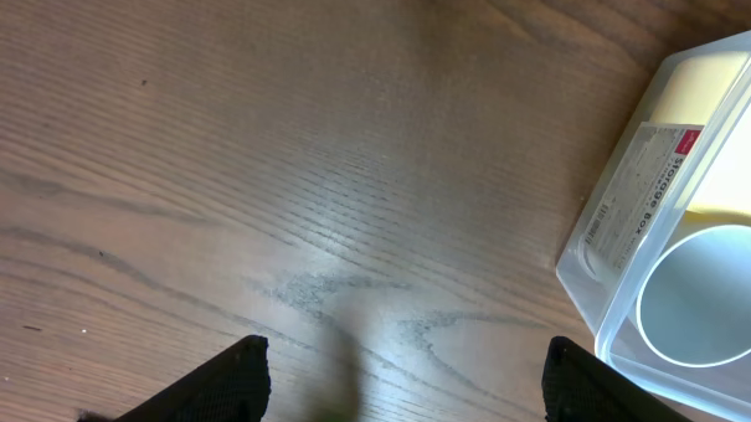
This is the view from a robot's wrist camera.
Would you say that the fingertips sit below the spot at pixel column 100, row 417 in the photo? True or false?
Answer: false
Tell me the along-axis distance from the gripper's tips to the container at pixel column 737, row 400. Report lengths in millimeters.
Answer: 77 mm
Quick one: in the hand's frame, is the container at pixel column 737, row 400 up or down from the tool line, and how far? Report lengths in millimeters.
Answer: down: 109 mm
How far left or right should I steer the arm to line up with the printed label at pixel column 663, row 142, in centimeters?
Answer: right: 13.8 cm
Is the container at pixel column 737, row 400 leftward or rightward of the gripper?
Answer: right
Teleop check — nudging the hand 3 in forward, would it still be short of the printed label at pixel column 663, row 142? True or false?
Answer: true
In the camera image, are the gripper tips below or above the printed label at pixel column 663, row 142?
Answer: below
